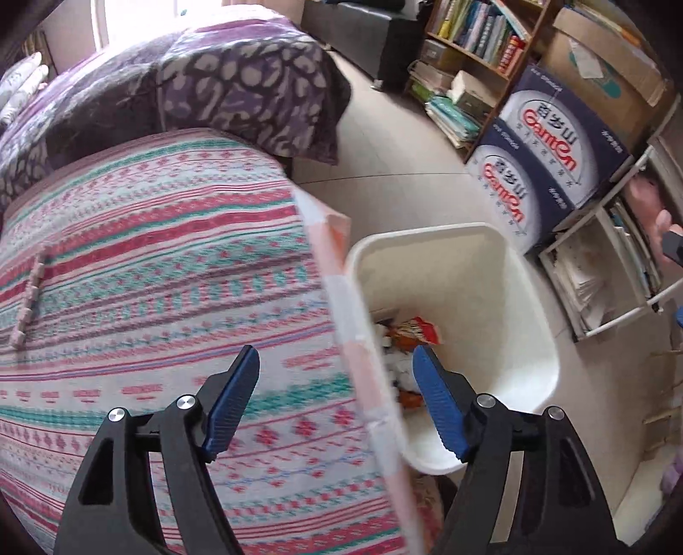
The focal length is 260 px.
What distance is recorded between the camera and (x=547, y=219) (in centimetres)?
51.8

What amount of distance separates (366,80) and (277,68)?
943mm

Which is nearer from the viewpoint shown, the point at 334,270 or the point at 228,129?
the point at 334,270

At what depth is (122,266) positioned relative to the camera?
7.26 inches

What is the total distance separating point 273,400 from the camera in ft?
0.547

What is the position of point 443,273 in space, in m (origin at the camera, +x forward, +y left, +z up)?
(0.337, -0.145, 0.013)

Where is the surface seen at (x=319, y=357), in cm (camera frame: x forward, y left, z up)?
(18.4, 1.2, -5.4)

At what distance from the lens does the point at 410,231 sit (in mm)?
246

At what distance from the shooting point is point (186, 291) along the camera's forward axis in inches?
7.38

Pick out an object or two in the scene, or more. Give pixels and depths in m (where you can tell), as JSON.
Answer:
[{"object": "striped patterned cloth", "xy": [150, 278], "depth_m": 0.186}, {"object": "purple sofa", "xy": [192, 90], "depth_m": 0.277}, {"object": "white plastic bin", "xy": [525, 299], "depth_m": 0.255}, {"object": "orange scrap", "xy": [411, 400], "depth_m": 0.378}, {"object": "small strip", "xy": [28, 299]}]

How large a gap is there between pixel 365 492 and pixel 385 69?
124.5cm

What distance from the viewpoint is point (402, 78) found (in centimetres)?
85.7

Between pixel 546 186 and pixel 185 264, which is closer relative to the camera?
pixel 185 264

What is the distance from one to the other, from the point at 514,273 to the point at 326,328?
240mm

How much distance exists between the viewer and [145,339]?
0.166m

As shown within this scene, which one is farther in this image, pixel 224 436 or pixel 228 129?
pixel 228 129

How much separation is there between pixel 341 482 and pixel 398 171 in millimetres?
723

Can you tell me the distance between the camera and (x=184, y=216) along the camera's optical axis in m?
0.214
